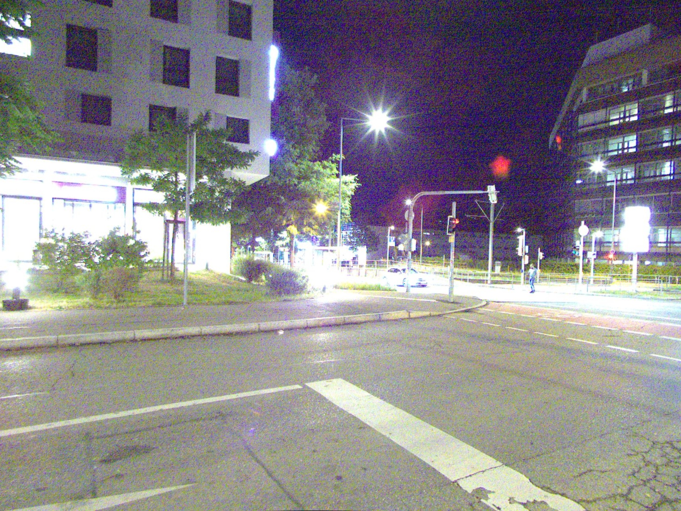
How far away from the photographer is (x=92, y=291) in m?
9.55

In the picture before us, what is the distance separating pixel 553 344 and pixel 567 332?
1.68 meters

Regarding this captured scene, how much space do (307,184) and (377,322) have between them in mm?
21314

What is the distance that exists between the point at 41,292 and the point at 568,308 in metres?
14.7

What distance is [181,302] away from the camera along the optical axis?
911 cm

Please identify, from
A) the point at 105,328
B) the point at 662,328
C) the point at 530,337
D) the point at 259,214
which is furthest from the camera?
the point at 259,214

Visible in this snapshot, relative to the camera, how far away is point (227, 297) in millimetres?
10269

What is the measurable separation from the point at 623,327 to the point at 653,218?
53807 mm

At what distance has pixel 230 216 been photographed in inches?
566

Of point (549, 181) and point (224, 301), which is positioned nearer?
point (224, 301)

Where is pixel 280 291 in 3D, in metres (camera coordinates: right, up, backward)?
(-1.72, -0.97, -11.87)

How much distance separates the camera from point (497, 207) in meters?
39.5

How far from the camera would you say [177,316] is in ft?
25.5

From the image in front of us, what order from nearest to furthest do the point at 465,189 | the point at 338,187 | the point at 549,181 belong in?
the point at 465,189 < the point at 338,187 < the point at 549,181

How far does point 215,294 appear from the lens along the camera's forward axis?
10.7m

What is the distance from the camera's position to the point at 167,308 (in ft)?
27.9

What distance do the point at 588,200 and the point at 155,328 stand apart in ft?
212

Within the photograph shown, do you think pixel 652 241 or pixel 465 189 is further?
pixel 652 241

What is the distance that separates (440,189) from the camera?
2336cm

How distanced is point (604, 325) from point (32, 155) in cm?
1878

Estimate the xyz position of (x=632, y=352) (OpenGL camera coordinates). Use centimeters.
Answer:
(475, -153, -711)

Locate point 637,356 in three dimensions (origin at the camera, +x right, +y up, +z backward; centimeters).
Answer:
(468, -153, -689)

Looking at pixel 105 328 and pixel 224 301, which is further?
pixel 224 301
